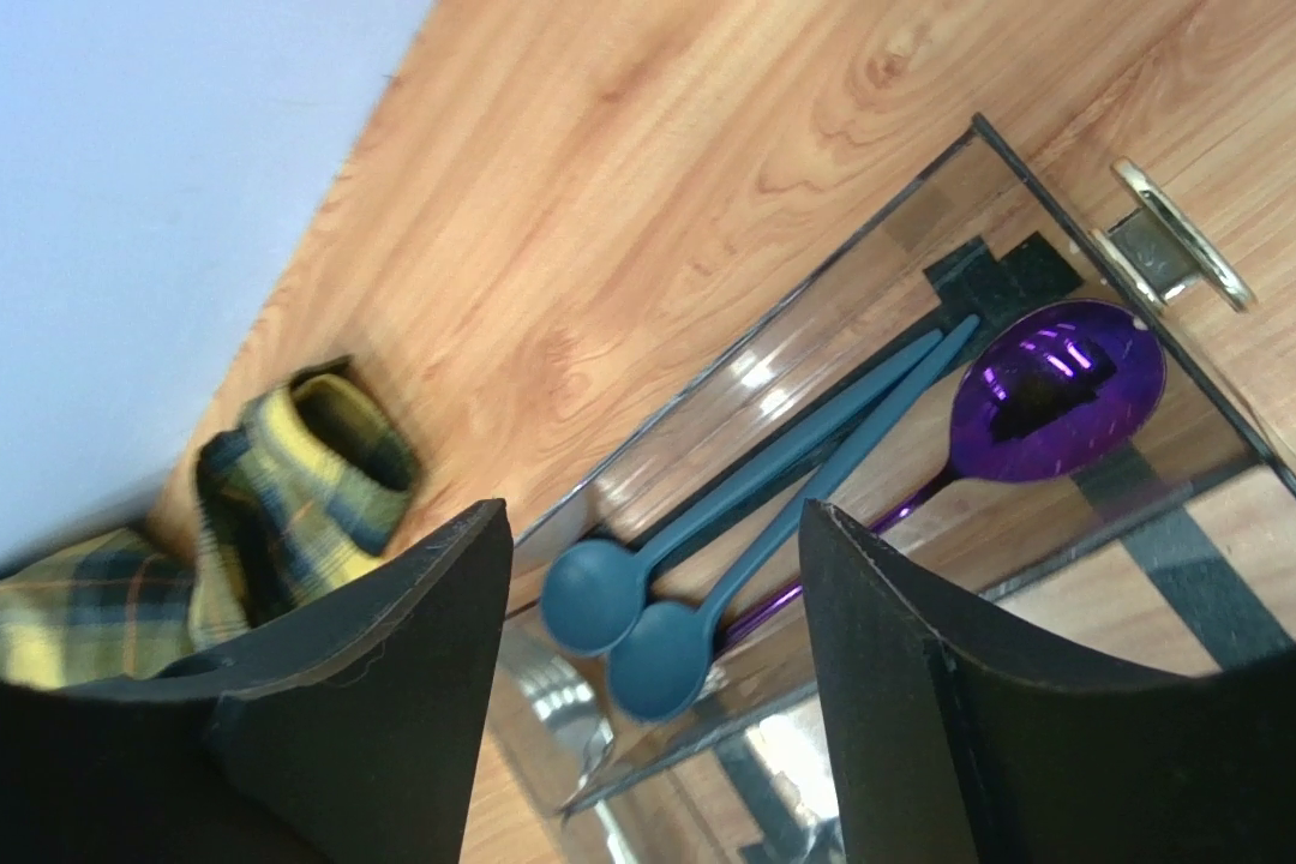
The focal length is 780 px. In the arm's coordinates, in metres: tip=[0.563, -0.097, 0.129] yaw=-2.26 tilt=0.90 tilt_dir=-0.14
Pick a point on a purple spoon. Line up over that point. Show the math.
Purple spoon: at (1053, 391)
Spot straight below the gripper: (844, 439)
Offset right in the picture ≈ 0.059 m
Offset up in the picture ≈ 0.020 m
Picture right, in the arm's axes = (cos(yaw), sin(yaw)) = (cos(-2.26), sin(-2.26)) = (-0.636, -0.772)
Picture up, in the arm's axes = (-sin(yaw), cos(yaw)) = (0.772, -0.636)
Move = offset right · picture right + offset up · picture up = 0.059 · (-0.636, -0.772) + 0.020 · (0.772, -0.636) = (-0.022, -0.058) m
New position = tip + move = (0.563, -0.097) + (-0.022, -0.058) = (0.541, -0.155) m
Distance to move = √((-0.022)² + (-0.058)²) = 0.062 m
Lined up before moving (within 0.02 m)? 0.062 ≥ 0.02, so no
